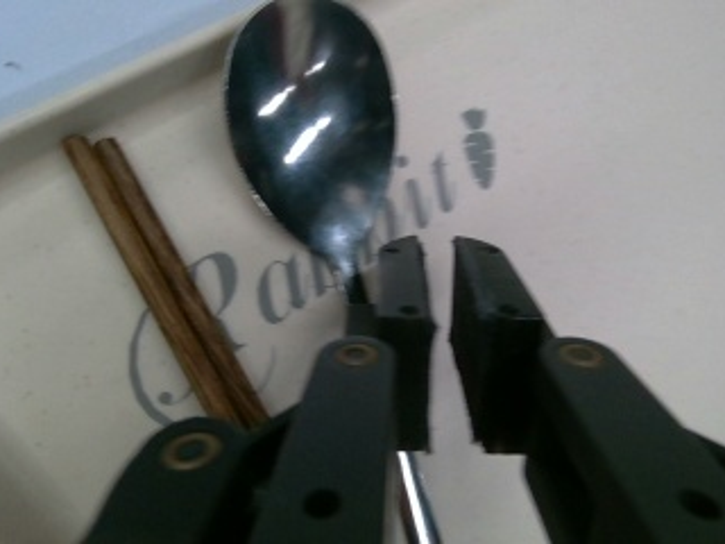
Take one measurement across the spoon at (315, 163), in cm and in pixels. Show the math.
Physical size ≈ 3.1 cm
Opposite edges: (241, 163), (390, 163)
Size in the image = 390 - 241 = 149 px
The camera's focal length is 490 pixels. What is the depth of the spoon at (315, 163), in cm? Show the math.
Depth = focal length * physical size / size in the image = 490 * 3.1 / 149 = 10.2 cm
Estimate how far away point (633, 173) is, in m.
0.141
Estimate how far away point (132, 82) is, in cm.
9.2
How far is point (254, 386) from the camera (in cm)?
10.6
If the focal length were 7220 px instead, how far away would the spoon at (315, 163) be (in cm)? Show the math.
Depth = focal length * physical size / size in the image = 7220 * 3.1 / 149 = 150.2 cm
